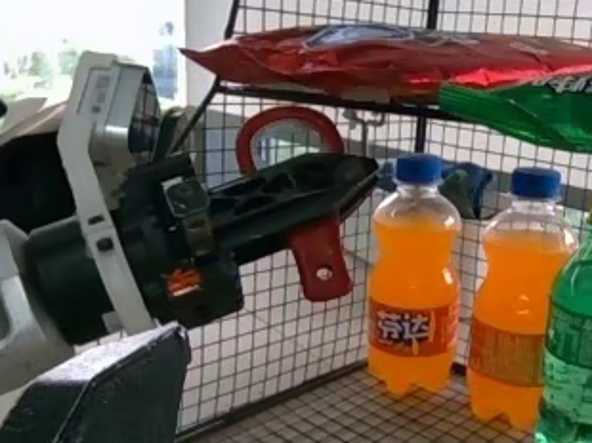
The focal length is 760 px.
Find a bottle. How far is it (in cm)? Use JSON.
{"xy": [529, 241], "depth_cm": 44.6}
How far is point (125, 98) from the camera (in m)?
0.301
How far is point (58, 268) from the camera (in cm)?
27.9
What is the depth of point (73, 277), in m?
0.279
